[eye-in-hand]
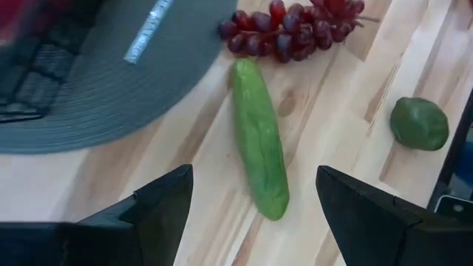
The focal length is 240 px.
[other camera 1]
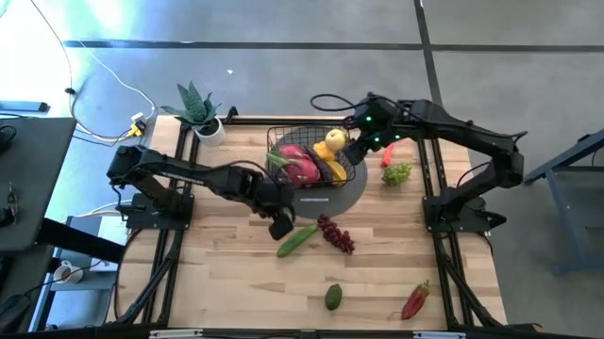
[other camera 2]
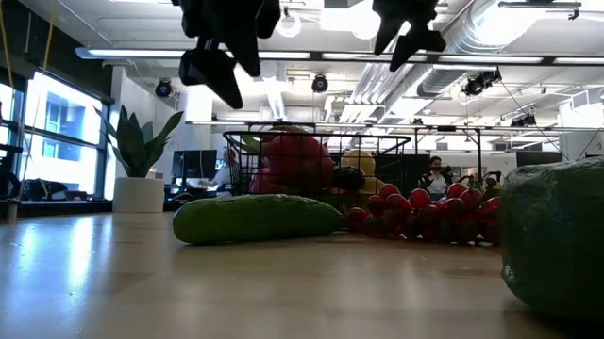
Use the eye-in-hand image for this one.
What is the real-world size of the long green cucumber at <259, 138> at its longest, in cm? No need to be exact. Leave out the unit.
16
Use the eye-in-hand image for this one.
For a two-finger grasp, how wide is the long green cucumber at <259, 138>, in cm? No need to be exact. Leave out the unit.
4
